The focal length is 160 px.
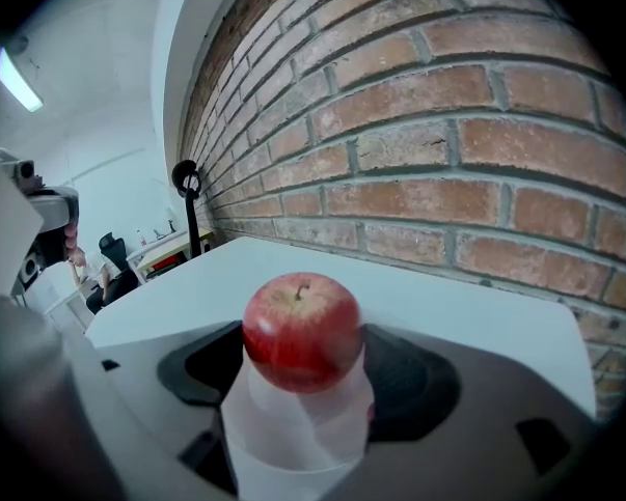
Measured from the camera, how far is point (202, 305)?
8.83 inches

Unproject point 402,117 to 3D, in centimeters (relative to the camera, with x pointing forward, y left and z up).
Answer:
(12.8, -9.8, 14.5)

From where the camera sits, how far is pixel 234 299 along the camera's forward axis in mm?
229

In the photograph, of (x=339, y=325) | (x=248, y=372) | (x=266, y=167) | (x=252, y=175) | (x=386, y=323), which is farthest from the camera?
(x=252, y=175)

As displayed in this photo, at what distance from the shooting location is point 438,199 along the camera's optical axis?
5.68 inches

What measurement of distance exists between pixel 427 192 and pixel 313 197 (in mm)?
179

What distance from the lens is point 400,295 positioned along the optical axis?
173mm

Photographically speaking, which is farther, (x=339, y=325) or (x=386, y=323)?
(x=386, y=323)

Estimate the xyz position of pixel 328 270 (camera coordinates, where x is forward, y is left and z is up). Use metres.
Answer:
(0.254, -0.025, -0.032)

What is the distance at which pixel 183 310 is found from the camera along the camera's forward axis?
0.709 ft

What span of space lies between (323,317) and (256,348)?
0.122ft

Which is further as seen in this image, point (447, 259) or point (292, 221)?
point (292, 221)

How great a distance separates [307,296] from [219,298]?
22.8 centimetres

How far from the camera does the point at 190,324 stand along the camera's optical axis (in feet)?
0.61

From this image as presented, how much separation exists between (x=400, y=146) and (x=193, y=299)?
39.6 centimetres

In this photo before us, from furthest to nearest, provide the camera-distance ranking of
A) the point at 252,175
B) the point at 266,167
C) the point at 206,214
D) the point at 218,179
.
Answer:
the point at 206,214
the point at 218,179
the point at 252,175
the point at 266,167

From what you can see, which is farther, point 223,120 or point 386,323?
point 223,120

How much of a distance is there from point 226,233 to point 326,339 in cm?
82.9

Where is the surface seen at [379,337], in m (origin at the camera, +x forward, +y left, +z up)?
(0.067, -0.032, -0.042)

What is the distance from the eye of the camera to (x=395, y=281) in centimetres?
19.4

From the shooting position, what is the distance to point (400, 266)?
212mm

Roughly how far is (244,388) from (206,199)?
1.01m

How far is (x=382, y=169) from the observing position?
0.567ft
